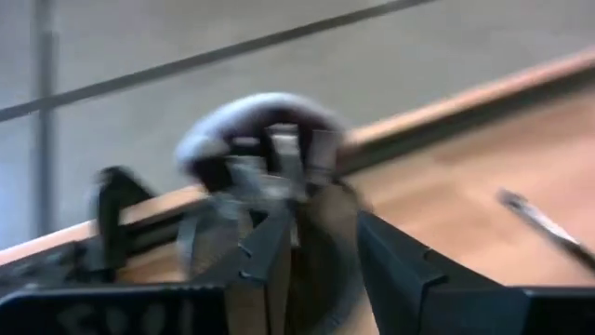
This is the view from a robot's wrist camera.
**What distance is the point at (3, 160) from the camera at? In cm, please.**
It's roughly 119cm from the lens.

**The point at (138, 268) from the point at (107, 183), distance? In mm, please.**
The distance is about 67mm.

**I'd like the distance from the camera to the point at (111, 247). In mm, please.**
210mm or so.

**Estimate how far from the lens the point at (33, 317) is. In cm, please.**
The depth is 4cm.

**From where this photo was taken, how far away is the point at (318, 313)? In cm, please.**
The depth is 20cm.

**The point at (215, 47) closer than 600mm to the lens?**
no

